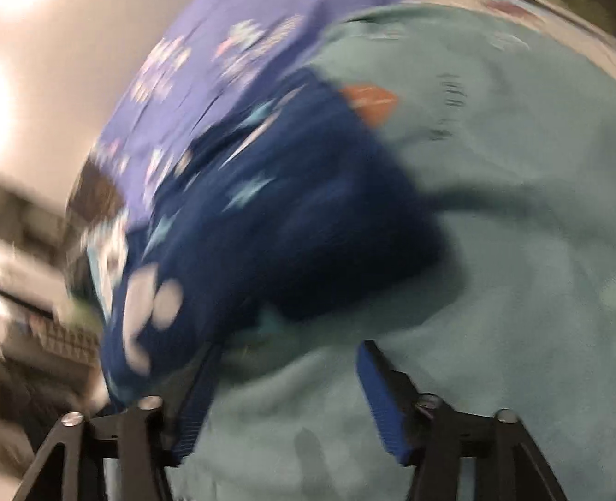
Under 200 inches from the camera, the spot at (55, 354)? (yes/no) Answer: yes
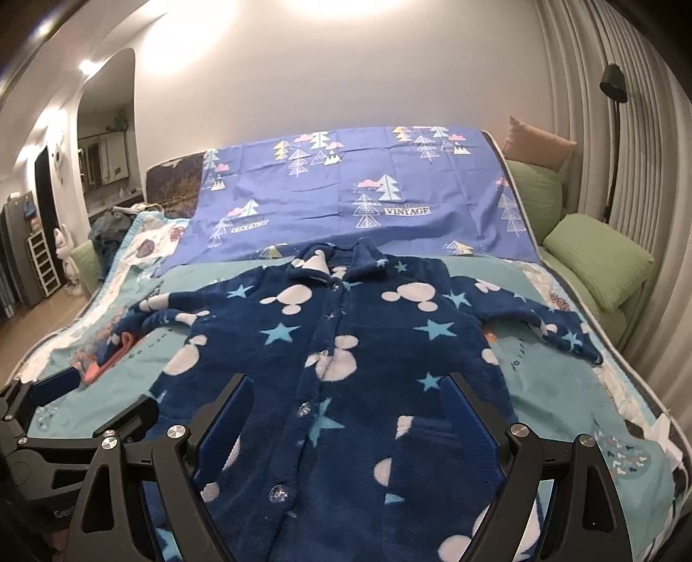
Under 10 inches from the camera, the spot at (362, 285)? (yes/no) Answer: no
